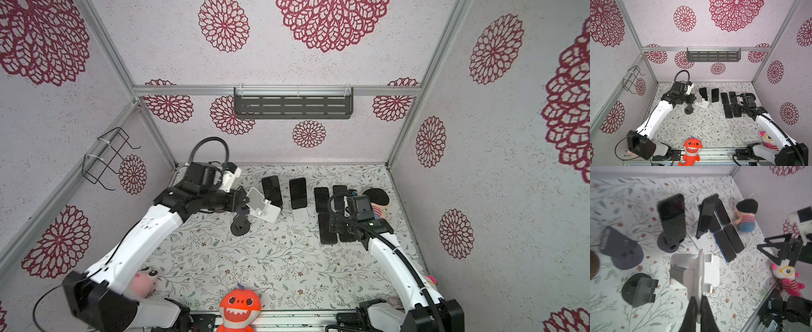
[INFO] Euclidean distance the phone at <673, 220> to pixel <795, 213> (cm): 32.7
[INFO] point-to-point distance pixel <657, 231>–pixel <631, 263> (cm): 13.2
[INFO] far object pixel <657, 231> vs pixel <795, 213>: pixel <657, 231>
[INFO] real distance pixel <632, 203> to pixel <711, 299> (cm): 44.8
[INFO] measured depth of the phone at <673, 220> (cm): 23.8
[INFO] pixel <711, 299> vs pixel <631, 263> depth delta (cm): 7.9
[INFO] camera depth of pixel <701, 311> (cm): 6.9
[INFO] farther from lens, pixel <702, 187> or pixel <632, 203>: pixel <702, 187>
